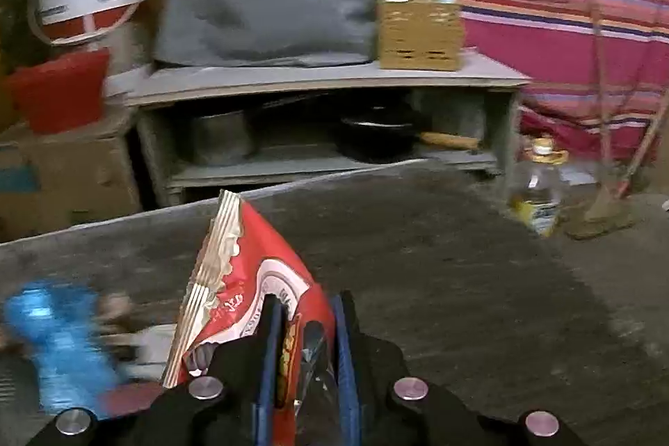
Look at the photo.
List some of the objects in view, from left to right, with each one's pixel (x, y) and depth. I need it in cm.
blue plastic bag: [55, 320], 23.1 cm
red plastic container: [63, 93], 68.9 cm
cooking oil bottle: [537, 196], 107.6 cm

